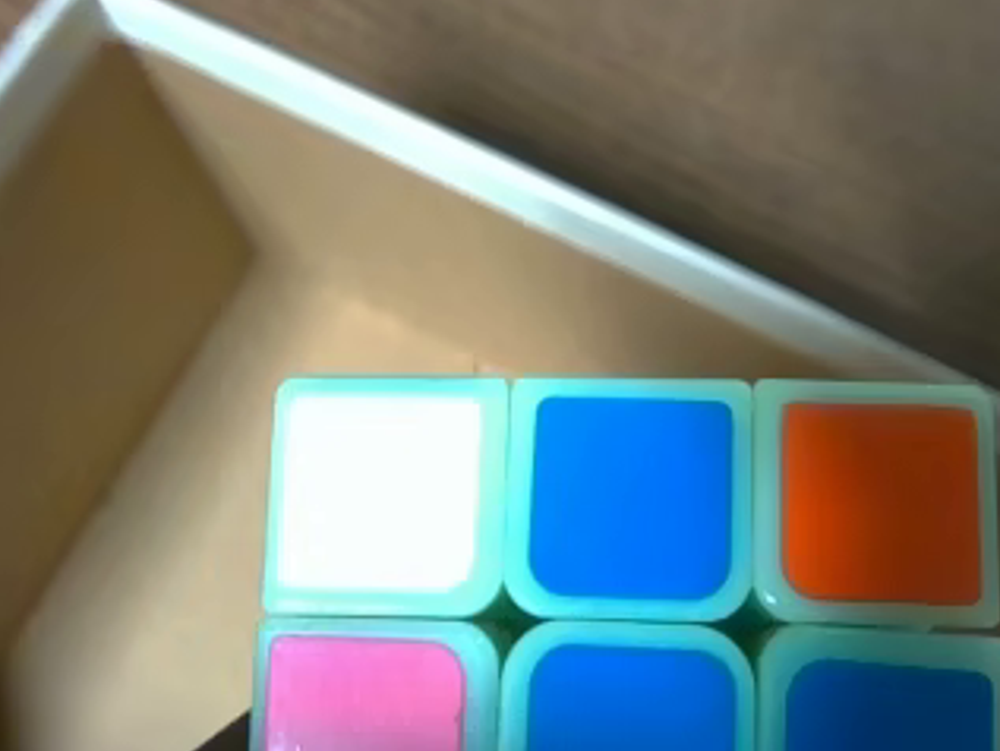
Prompt: Jaw opening for the cube seen at (872, 509), in cm? Number only.
Response: 1.8

Prompt: How far back from the lens is the cube seen at (872, 509), in cm? Number only.
Response: 7.5

